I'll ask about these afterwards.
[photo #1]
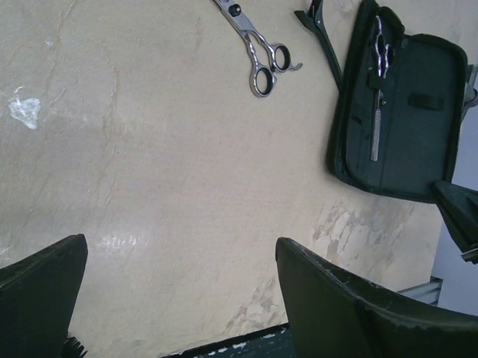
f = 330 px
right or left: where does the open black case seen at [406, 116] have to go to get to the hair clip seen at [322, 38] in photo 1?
Left.
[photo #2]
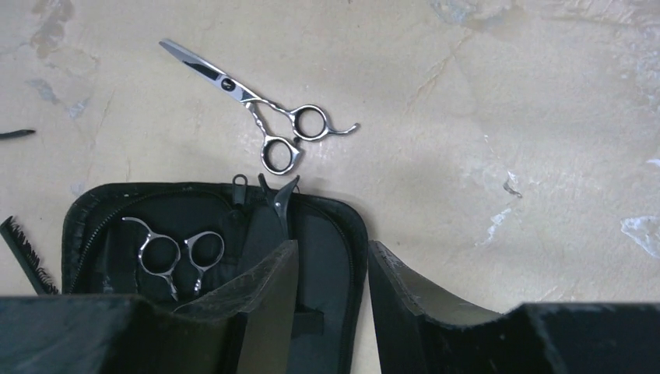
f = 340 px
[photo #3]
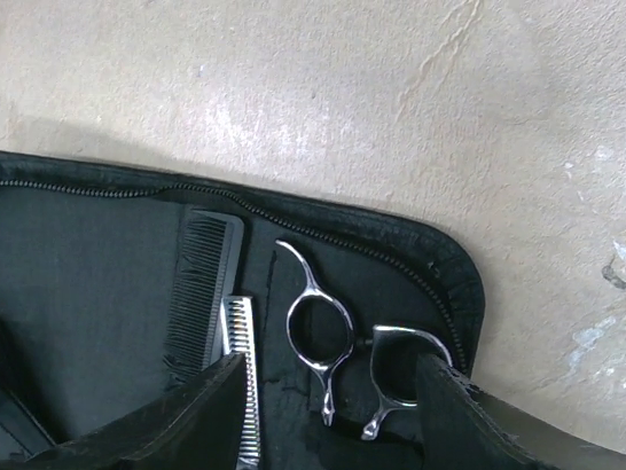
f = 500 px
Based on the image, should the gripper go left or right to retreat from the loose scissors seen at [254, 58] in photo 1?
Left.
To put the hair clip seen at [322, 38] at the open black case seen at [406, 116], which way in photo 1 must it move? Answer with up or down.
Down.
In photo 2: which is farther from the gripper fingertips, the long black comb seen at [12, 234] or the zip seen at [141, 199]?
The long black comb.
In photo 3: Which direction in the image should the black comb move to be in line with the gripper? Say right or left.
Right.
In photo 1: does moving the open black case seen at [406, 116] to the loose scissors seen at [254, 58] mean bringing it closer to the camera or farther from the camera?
Closer.
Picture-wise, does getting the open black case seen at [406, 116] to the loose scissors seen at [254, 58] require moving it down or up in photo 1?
Up.
